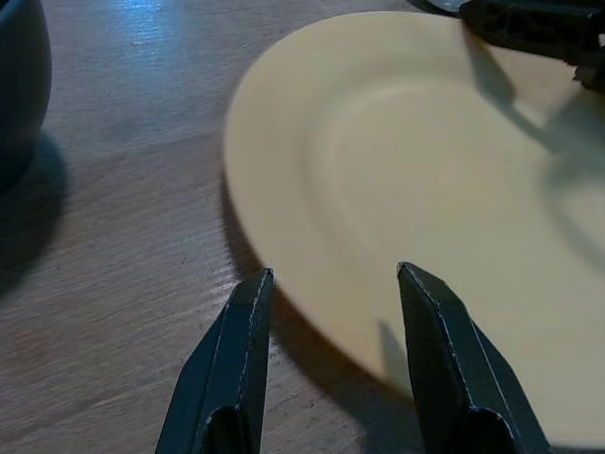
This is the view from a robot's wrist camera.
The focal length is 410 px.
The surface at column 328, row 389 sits 12 centimetres from the camera.
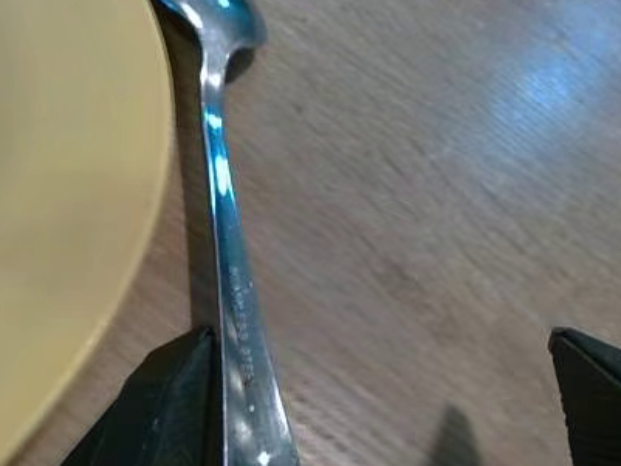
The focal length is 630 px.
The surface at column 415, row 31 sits 17 centimetres from the camera.
